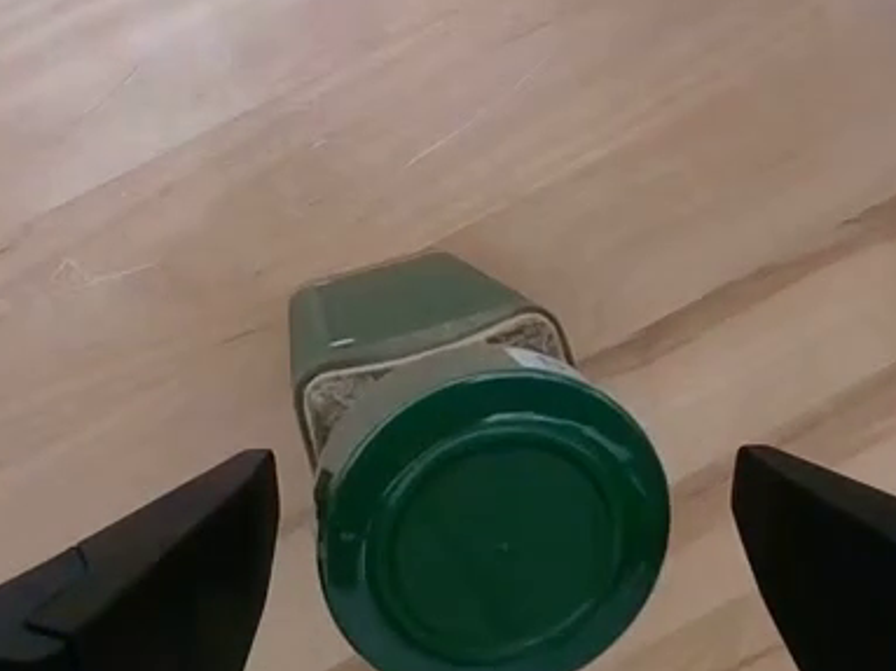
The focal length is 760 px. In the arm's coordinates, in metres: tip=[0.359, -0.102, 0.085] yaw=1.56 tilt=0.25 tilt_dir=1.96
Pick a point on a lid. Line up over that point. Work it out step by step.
Lid: pixel (497, 506)
Spot straight below the gripper: (497, 485)
Gap right in the image ≈ -0.006 m
Gap up in the image ≈ 0.006 m, ignoring height (the point only appears below the landing spot because of the viewpoint)
Image right, in the arm's axes = (cos(yaw), sin(yaw)) = (cos(1.56), sin(1.56)) = (0.011, 1.000)
Image up, in the arm's axes = (-sin(yaw), cos(yaw)) = (-1.000, 0.011)
Move = gap right × image right + gap up × image up = -0.006 × (0.011, 1.000) + 0.006 × (-1.000, 0.011) = (-0.006, -0.006) m
Target = tip + move = (0.359, -0.102) + (-0.006, -0.006) = (0.353, -0.108) m
Distance to move = √((-0.006)² + (-0.006)²) = 0.008 m
Lined up before the move (within 0.02 m)? 0.008 < 0.02, so yes
